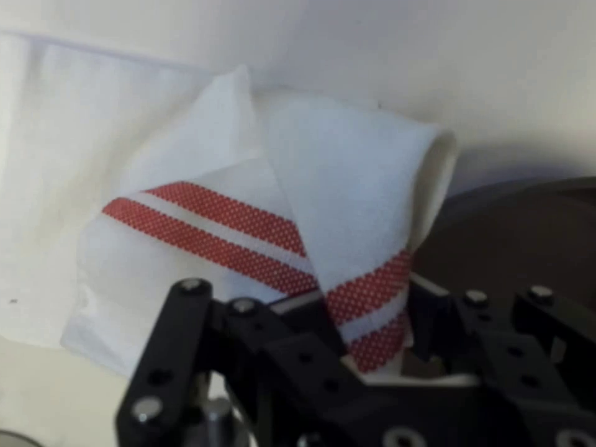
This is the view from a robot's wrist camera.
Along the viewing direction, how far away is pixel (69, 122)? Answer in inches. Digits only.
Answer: 8.9
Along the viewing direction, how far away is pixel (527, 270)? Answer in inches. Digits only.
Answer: 13.0
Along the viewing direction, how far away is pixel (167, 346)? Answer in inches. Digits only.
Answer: 4.3
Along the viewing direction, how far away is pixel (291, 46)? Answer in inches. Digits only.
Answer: 8.9
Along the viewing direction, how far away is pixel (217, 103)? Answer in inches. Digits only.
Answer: 8.5
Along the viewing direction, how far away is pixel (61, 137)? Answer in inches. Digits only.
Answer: 9.0
